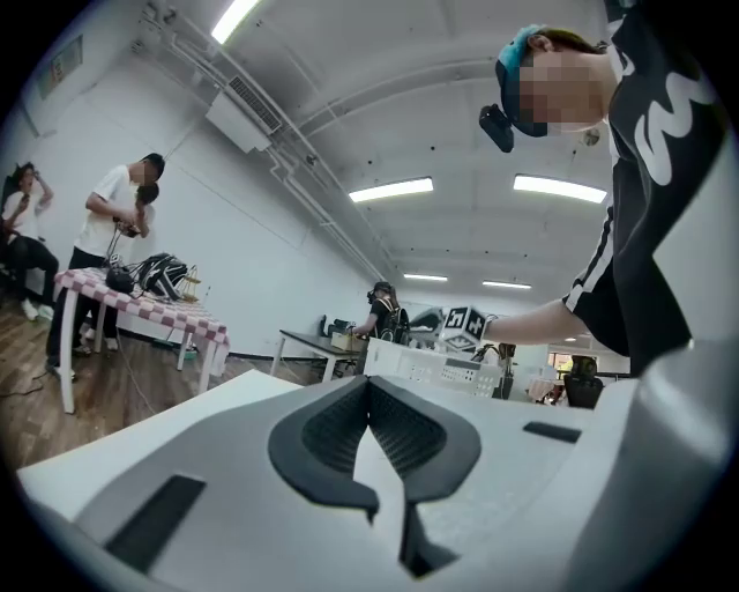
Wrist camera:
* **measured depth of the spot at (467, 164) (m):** 1.99
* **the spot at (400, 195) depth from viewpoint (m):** 3.02
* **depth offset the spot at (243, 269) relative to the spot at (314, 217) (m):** -1.00
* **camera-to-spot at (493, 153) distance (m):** 1.65
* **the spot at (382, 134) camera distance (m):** 1.91
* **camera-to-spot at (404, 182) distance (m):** 1.80
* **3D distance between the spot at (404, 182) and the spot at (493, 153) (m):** 1.40
